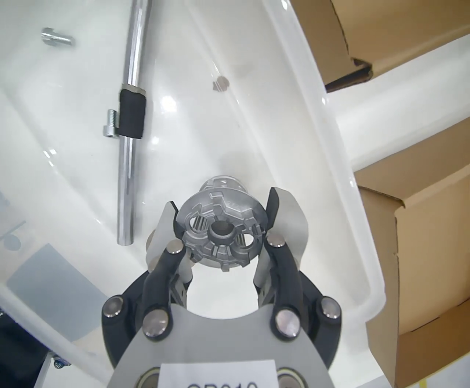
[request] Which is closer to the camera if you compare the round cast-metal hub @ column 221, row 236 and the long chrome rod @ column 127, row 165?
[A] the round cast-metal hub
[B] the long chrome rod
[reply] [A] the round cast-metal hub
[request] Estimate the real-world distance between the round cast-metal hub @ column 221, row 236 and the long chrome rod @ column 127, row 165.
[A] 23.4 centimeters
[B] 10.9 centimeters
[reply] [B] 10.9 centimeters
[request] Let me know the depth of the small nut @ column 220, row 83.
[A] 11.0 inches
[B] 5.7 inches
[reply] [B] 5.7 inches
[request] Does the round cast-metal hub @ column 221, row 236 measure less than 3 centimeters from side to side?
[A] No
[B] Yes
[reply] [A] No
